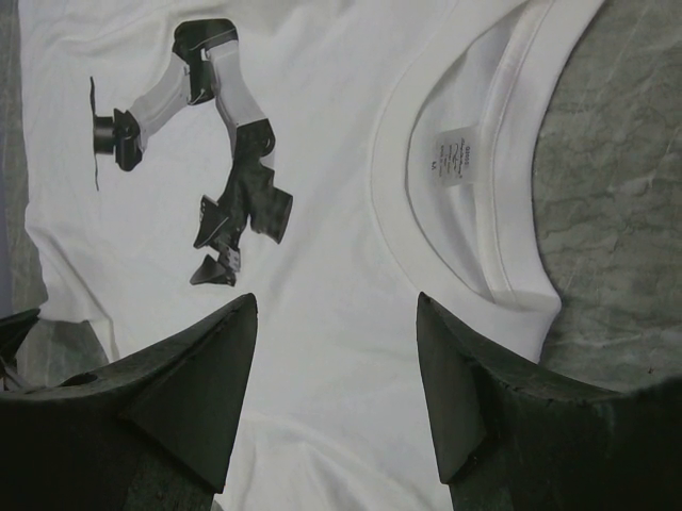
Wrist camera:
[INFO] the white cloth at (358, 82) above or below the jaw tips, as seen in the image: above
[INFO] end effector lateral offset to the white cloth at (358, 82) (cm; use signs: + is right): +1
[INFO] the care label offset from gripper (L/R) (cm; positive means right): +6
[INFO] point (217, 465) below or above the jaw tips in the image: below
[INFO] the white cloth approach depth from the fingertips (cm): 16
